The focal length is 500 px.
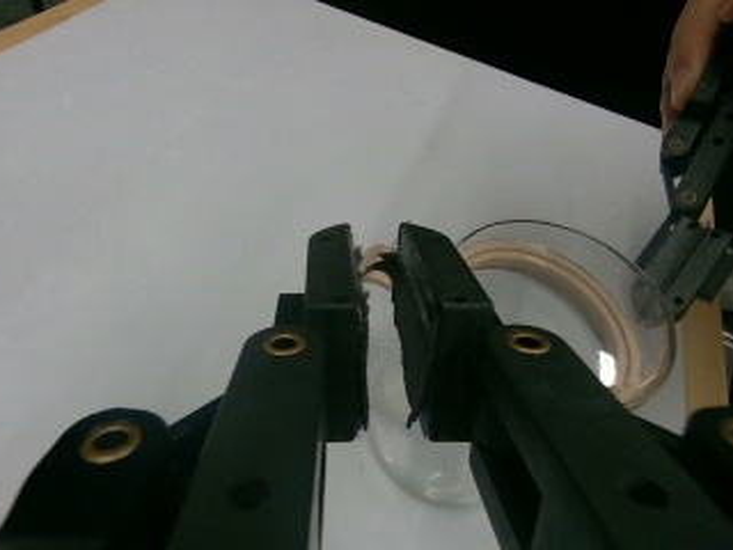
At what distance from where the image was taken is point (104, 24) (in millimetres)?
400

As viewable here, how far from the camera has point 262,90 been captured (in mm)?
387

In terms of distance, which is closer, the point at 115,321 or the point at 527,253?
the point at 527,253

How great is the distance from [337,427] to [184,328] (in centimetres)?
18.5

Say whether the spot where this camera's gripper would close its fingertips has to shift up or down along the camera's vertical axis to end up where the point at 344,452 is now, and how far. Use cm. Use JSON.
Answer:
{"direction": "down", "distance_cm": 7.4}

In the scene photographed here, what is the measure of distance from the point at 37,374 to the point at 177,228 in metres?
0.107

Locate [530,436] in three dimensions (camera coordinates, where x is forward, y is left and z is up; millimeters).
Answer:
(62, -20, -20)

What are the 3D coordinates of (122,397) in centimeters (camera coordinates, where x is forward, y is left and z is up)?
(21.9, 11.1, -5.6)

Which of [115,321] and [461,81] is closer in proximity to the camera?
[115,321]

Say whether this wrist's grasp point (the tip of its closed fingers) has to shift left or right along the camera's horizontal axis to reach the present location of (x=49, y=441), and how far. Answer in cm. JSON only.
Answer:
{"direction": "left", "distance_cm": 13.7}

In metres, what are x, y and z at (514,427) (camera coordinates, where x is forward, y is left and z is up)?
(0.066, -0.019, -0.020)

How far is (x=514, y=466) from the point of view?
0.246 feet

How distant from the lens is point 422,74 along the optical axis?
45.5 centimetres

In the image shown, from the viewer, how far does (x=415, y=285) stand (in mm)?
96

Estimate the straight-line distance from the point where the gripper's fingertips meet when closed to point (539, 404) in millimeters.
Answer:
54

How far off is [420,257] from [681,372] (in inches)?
10.80

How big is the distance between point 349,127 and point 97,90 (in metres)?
0.184

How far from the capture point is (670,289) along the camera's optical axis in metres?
0.195

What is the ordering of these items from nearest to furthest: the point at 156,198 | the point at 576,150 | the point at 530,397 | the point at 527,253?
the point at 530,397
the point at 527,253
the point at 156,198
the point at 576,150

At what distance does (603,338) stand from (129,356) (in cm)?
20.7

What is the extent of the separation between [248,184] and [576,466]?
0.966ft

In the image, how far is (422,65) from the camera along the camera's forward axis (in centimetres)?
46.5

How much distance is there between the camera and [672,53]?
8.30 inches

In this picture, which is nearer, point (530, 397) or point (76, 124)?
point (530, 397)

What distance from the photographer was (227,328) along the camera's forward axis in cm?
25.3

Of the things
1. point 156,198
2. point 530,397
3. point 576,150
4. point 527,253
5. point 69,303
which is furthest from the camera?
point 576,150

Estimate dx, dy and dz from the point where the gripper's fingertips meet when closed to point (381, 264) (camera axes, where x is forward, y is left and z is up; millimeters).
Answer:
(4, 0, 10)
